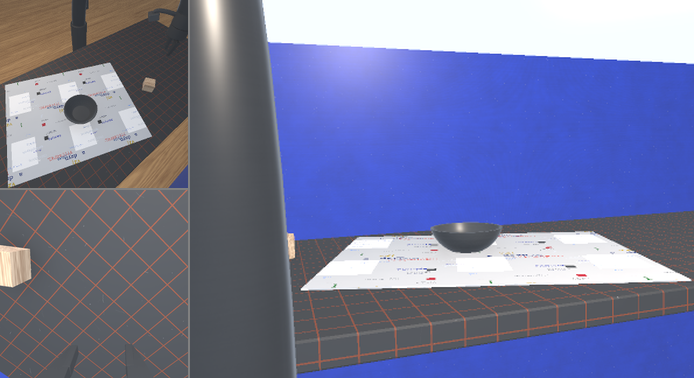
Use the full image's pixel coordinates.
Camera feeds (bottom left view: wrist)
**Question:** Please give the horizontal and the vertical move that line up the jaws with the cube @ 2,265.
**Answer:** left by 4.3 inches, up by 2.2 inches

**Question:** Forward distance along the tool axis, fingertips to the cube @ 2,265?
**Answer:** 2.4 inches

